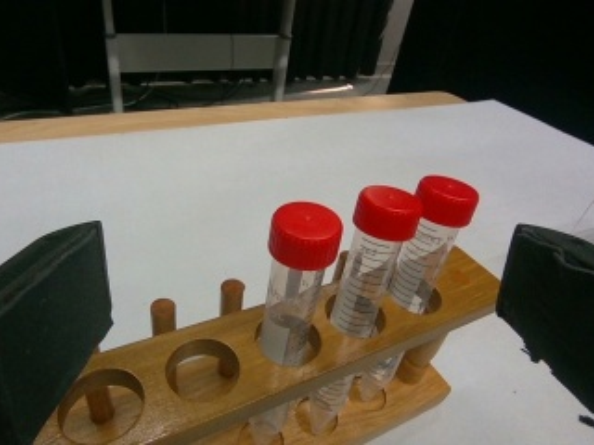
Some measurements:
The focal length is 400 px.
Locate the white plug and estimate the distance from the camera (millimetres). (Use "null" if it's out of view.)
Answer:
null
